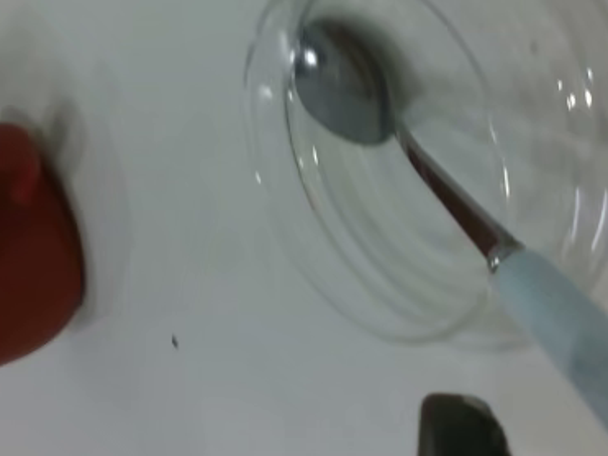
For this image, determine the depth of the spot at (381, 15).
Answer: Depth: 0.207 metres.
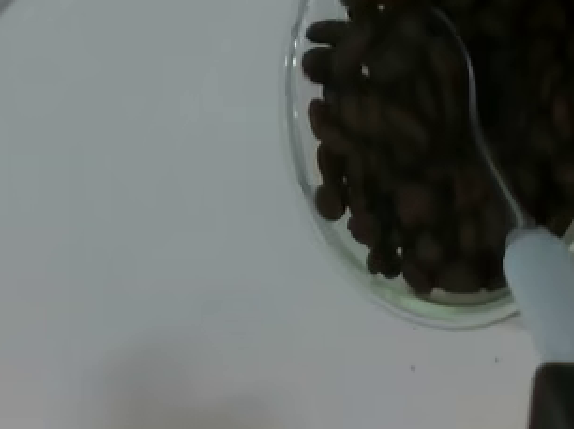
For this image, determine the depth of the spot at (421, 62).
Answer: Depth: 0.219 metres.
